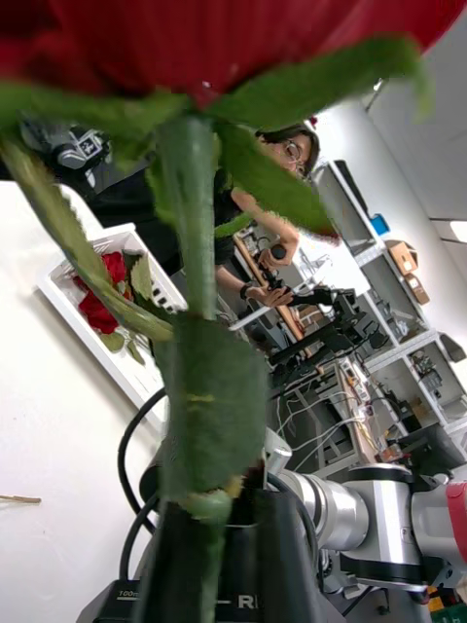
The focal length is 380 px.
**Question:** Work out how far the point at <340, 212> is from the camera's viewpoint. Tell me briefly.
**Answer:** Relative to the camera, the point at <340, 212> sits at a depth of 17.8 ft.

**Question:** From where this photo was taken, how far away is the point at <112, 605>? Tell me briefly.
**Answer:** The estimated depth of the point at <112, 605> from the camera is 0.5 ft.

**Question:** What distance is the point at <297, 431> from the camera at? Tell me briefly.
**Answer:** The distance from the camera to the point at <297, 431> is 12.7 ft.

